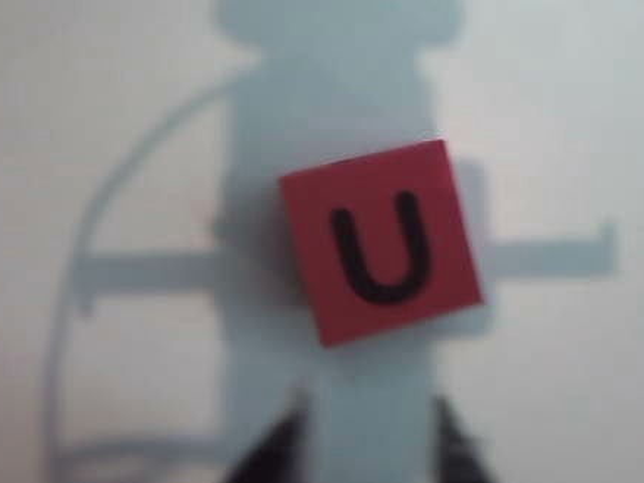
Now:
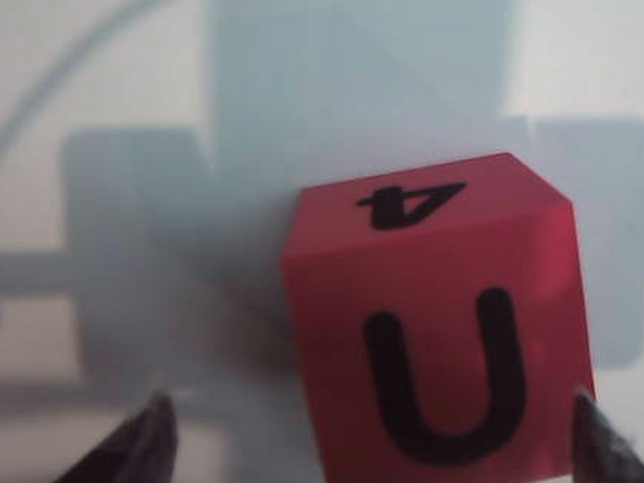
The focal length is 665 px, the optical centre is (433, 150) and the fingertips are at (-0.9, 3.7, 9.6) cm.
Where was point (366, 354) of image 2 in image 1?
[331, 234]
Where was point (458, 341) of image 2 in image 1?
[385, 224]
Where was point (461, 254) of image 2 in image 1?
[383, 171]
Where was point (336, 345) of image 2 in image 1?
[313, 229]
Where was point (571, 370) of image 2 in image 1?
[455, 241]
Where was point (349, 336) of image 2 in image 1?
[321, 223]
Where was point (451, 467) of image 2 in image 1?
[388, 306]
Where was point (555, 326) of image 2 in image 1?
[442, 214]
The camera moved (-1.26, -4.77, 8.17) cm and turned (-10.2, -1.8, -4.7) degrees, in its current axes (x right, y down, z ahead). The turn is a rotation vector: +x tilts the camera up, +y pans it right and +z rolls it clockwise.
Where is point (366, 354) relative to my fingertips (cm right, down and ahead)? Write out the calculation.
Match in image 1: (331, 234)
Lens distortion: small
Corrected for the turn = (331, 234) rotated by (10.2, 1.8, 4.7) degrees = (351, 107)
Disparity in y = 107 − 354 = -247 px
Pixels from centre = 107 − 150 = -43 px
Depth = (focal length × move down − pixels from centre × move ahead) ÷ disparity = (665 × (-4.77) − (-43) × 8.17) ÷ (-247) = (-3172.05 − (-351.31)) ÷ (-247) = -2820.74 ÷ (-247) = 11.4 cm
Right of the camera = (x − centre x) × depth ÷ focal length = (366 − 433) × 11.4 ÷ 665 = -1.1 cm
Down from the camera = (y − centre y) × depth ÷ focal length = (354 − 150) × 11.4 ÷ 665 = 3.5 cm
Offset = (right, down, depth) − fingertips = (-1.1, 3.5, 11.4) − (-0.9, 3.7, 9.6) = (-0.2, -0.2, 1.8) cm
Would the fingertips close on that exact spot? no
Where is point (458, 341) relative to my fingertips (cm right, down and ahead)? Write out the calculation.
Match in image 1: (385, 224)
Lens distortion: small
Corrected for the turn = (385, 224) rotated by (10.2, 1.8, 4.7) degrees = (405, 102)
Disparity in y = 102 − 341 = -239 px
Pixels from centre = 102 − 150 = -48 px
Depth = (focal length × move down − pixels from centre × move ahead) ÷ disparity = (665 × (-4.77) − (-48) × 8.17) ÷ (-239) = (-3172.05 − (-392.16)) ÷ (-239) = -2779.89 ÷ (-239) = 11.6 cm
Right of the camera = (x − centre x) × depth ÷ focal length = (458 − 433) × 11.6 ÷ 665 = 0.4 cm
Down from the camera = (y − centre y) × depth ÷ focal length = (341 − 150) × 11.6 ÷ 665 = 3.3 cm
Offset = (right, down, depth) − fingertips = (0.4, 3.3, 11.6) − (-0.9, 3.7, 9.6) = (1.3, -0.4, 2.0) cm
Would the fingertips close on that exact spot? no
